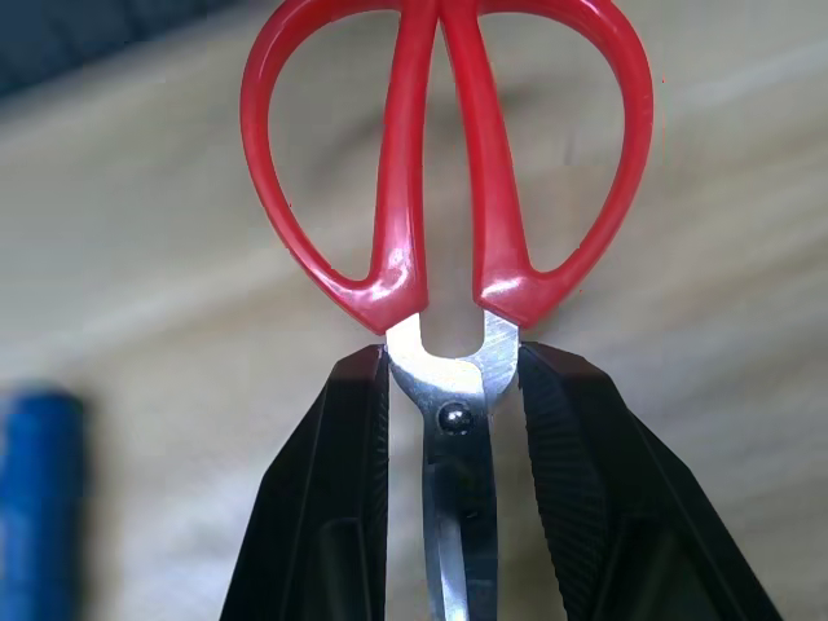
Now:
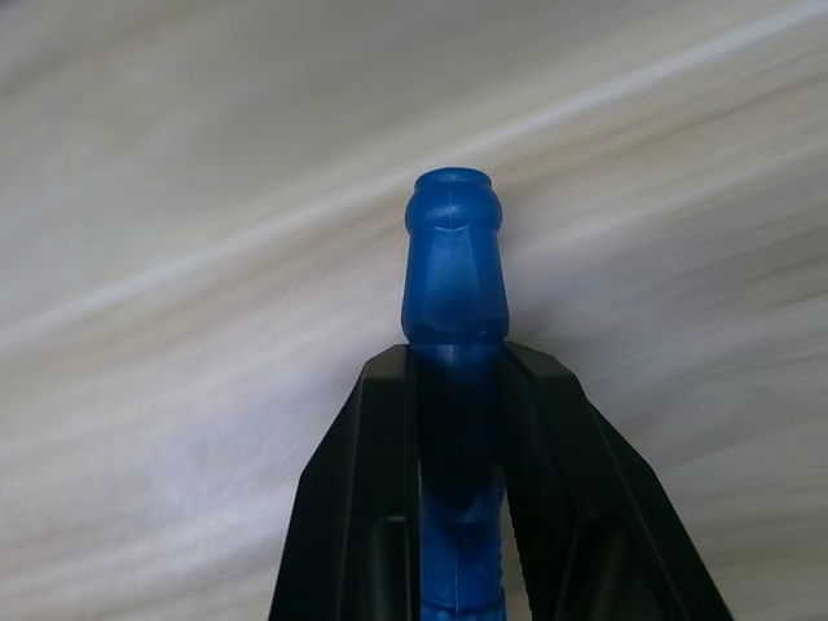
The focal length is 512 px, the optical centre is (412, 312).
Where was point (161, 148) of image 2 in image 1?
[40, 238]
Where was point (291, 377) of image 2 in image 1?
[116, 440]
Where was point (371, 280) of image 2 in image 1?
[192, 356]
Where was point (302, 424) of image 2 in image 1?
[119, 483]
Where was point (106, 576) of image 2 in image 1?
out of view
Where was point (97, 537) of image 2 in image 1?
out of view
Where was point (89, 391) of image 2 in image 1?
out of view
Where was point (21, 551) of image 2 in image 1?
out of view
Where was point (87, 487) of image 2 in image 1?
out of view
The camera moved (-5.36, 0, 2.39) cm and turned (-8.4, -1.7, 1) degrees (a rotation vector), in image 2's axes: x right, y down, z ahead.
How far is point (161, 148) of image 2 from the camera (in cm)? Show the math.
Same point in image 1: (40, 238)
Lens distortion: small
Corrected for the turn = (40, 238) rotated by (8.4, 1.7, -1) degrees = (50, 168)
Parallax in x = 50 - 161 = -111 px
Pixels from centre = 50 - 412 = -362 px
Depth = (focal length * move right - pixels from centre * move ahead) / parallax = (512 * (-5.36) - (-362) * 2.39) / (-111) = (-2744.32 - (-865.18)) / (-111) = -1879.14 / (-111) = 16.9 cm
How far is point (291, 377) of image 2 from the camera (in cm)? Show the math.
Same point in image 1: (116, 440)
Lens distortion: small
Corrected for the turn = (116, 440) rotated by (8.4, 1.7, -1) degrees = (145, 366)
Parallax in x = 145 - 291 = -146 px
Pixels from centre = 145 - 412 = -267 px
Depth = (focal length * move right - pixels from centre * move ahead) / parallax = (512 * (-5.36) - (-267) * 2.39) / (-146) = (-2744.32 - (-638.13)) / (-146) = -2106.19 / (-146) = 14.4 cm
